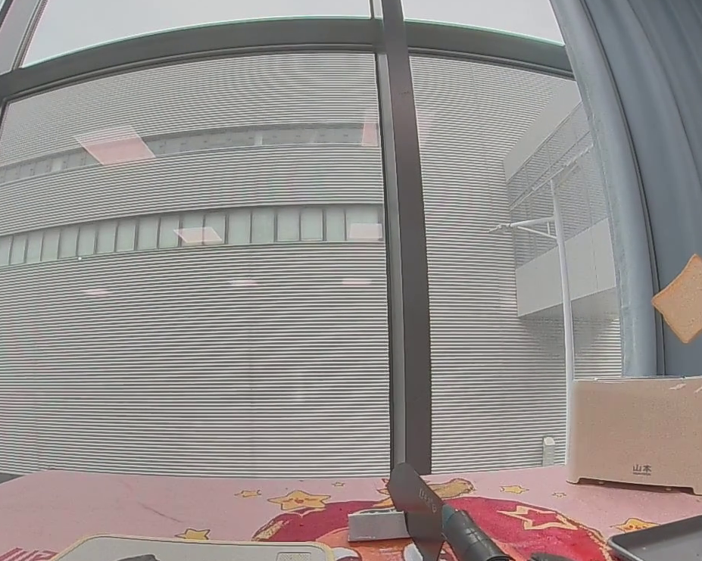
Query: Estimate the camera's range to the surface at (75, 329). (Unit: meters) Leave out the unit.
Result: 0.991
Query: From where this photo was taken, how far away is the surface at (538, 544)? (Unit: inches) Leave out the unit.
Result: 12.2
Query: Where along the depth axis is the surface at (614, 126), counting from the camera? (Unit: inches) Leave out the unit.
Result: 37.7
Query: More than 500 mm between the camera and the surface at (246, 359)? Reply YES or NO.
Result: YES.
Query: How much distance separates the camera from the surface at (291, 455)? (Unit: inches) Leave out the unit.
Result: 36.8
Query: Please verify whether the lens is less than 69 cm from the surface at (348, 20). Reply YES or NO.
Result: NO.
